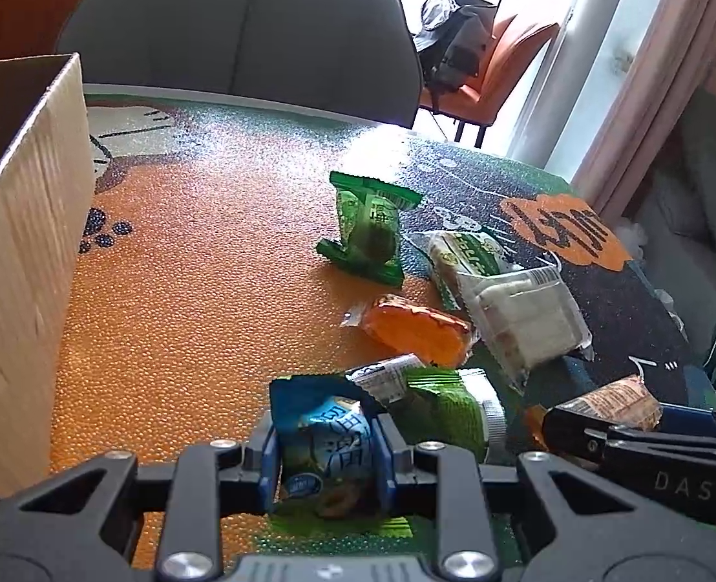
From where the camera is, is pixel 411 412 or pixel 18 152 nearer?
pixel 18 152

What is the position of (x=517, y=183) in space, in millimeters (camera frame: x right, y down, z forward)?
(159, -107, 456)

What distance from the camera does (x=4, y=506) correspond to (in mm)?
60

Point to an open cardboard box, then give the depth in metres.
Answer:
[5, 291], 0.100 metres

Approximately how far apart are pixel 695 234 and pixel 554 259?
167.4 cm

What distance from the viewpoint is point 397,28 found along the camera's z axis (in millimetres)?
559

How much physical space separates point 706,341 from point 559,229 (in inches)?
54.12

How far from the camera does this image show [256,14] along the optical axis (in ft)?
1.84

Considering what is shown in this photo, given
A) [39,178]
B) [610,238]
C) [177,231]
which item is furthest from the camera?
[610,238]

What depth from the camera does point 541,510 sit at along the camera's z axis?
0.07 metres

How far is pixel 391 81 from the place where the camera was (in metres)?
0.57

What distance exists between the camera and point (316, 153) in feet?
1.25

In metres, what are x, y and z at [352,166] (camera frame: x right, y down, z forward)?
(-0.004, -0.100, 0.380)

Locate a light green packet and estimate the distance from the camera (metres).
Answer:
(441,405), 0.188 metres

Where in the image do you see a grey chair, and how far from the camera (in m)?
(244, 20), 0.562 m

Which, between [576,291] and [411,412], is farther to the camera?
[576,291]

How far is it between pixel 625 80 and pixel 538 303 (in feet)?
5.63

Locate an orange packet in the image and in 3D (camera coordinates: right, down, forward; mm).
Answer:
[415, 328], at (28, 18, 231)

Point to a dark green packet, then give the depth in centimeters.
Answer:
[371,227], 26.8 centimeters

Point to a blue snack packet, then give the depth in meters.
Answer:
(325, 437), 0.129 meters

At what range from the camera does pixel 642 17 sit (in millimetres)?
1345

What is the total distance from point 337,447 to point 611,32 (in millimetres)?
1920

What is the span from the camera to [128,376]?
18.5 centimetres
